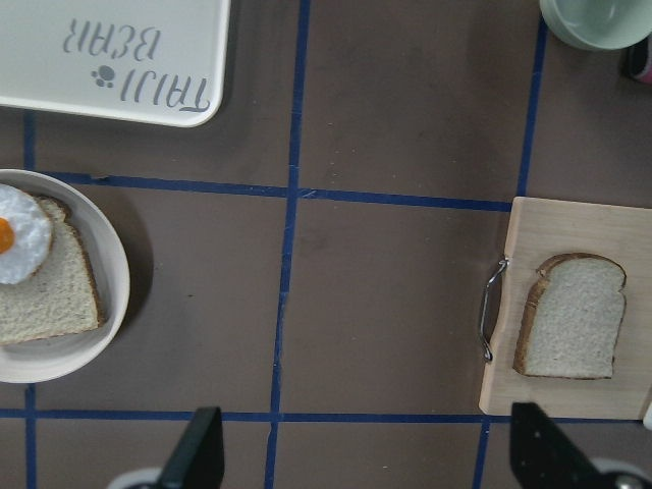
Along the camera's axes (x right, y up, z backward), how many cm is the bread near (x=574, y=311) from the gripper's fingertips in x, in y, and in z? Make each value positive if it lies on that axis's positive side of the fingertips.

(24.3, -1.1, -33.0)

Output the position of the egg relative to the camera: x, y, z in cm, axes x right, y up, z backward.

(-26.8, 1.6, -41.8)

